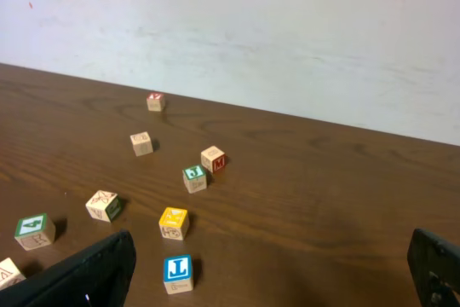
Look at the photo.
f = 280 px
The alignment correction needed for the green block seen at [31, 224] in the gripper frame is 30 cm left and 16 cm down.
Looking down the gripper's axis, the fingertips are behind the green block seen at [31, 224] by 20 cm.
